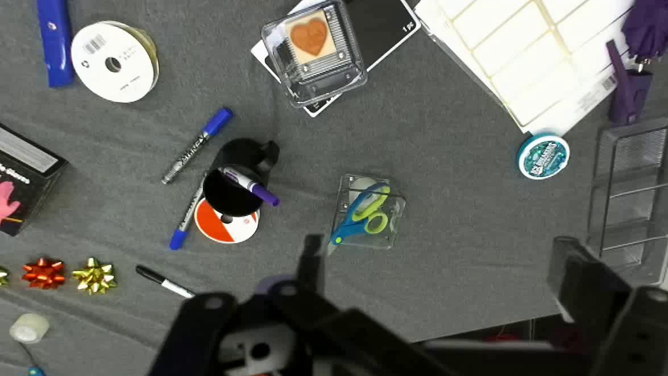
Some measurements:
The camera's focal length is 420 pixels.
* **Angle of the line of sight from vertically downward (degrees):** 29
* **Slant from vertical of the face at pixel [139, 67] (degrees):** 89
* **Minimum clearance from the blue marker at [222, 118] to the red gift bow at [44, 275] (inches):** 9.8
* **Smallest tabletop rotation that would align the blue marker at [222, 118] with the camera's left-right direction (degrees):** 45
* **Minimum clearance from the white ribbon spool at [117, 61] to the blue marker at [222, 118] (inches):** 3.2
